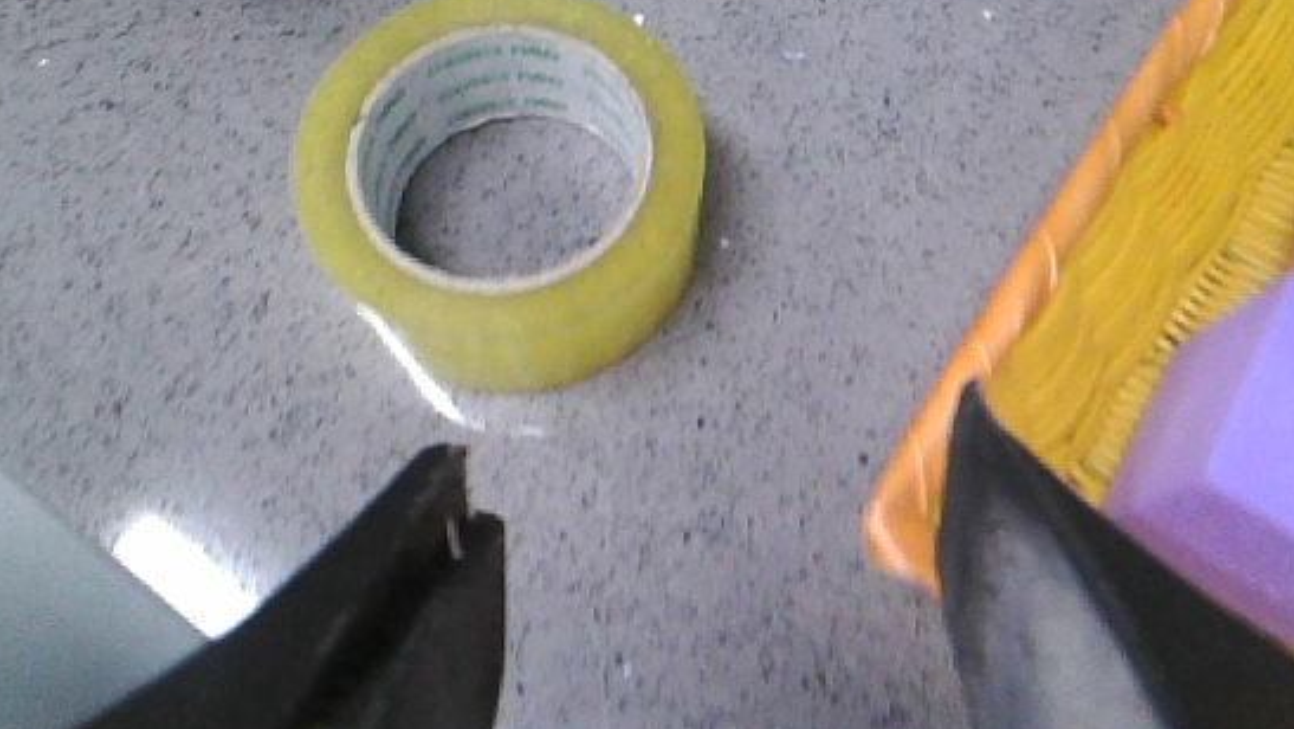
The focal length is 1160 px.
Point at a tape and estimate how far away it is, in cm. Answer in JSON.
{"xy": [469, 57], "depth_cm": 33.9}
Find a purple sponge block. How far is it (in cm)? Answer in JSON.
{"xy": [1290, 465], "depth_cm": 25.6}
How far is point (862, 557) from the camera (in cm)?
31.9
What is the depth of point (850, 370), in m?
0.341
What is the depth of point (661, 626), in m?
0.310
